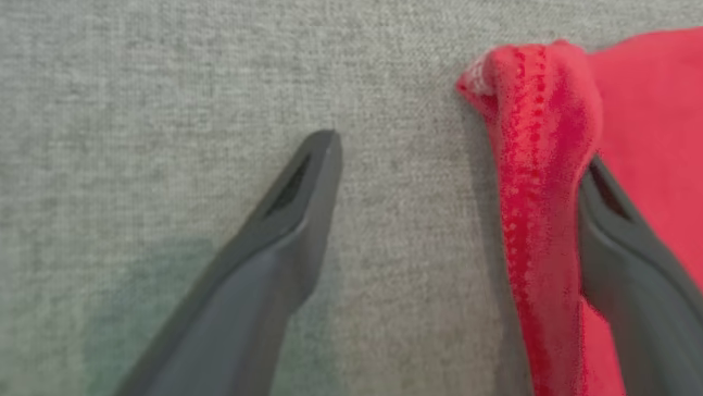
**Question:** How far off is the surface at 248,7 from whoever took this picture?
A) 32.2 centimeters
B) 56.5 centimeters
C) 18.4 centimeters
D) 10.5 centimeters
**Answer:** D) 10.5 centimeters

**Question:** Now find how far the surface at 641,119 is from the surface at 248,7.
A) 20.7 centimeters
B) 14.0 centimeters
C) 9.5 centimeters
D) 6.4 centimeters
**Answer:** C) 9.5 centimeters

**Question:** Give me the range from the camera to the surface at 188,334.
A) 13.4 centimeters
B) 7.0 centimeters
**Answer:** B) 7.0 centimeters

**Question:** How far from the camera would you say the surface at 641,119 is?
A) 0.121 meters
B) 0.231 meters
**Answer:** A) 0.121 meters

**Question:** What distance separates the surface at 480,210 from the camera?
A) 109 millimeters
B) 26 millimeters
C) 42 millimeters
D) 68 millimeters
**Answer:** A) 109 millimeters

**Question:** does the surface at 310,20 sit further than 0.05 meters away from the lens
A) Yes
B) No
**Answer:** A) Yes

